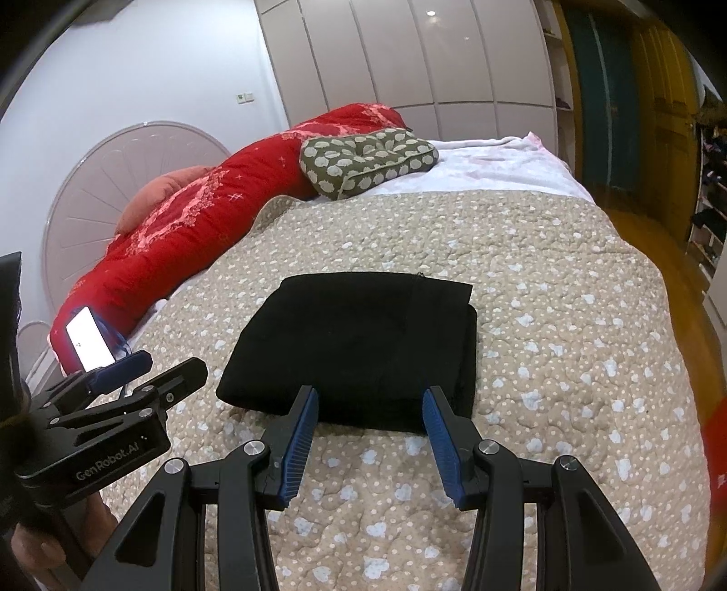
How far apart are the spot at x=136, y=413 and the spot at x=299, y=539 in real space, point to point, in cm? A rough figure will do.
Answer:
14
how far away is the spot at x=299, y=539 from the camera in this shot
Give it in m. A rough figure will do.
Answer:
0.15
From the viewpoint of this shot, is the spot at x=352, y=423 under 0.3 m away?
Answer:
Yes.
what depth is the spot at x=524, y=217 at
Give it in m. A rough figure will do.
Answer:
0.40
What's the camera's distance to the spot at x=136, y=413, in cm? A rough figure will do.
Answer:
8
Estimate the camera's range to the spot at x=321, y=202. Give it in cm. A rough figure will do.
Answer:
70
